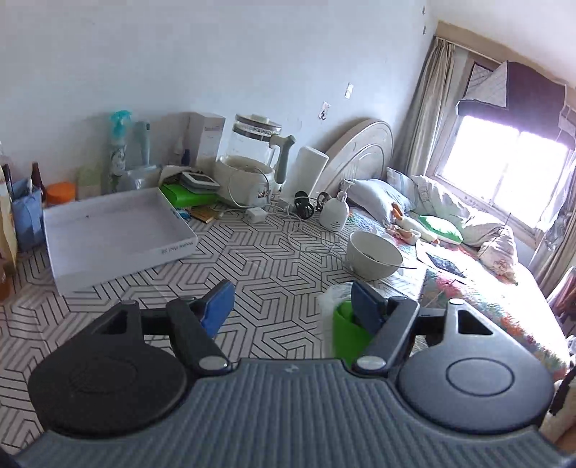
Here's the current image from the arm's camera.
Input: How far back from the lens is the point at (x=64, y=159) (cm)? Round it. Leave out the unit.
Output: 39
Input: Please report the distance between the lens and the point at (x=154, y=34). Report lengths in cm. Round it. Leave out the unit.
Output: 42
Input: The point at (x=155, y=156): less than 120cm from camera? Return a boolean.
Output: True
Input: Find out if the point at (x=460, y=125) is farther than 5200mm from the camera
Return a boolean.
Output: False
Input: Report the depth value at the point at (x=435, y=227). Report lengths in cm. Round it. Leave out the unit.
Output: 158
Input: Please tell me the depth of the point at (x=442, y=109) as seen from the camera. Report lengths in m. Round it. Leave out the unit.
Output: 2.22
